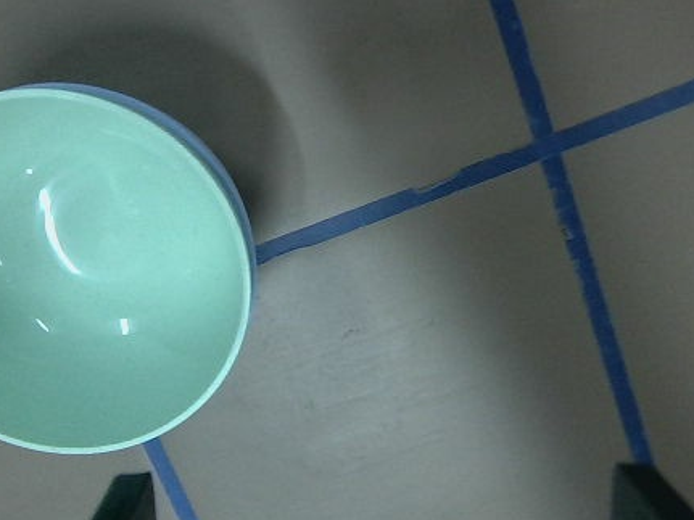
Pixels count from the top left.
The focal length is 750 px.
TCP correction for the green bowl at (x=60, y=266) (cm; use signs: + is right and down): [-13.9, -1.2]
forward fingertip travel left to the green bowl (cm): 20.0
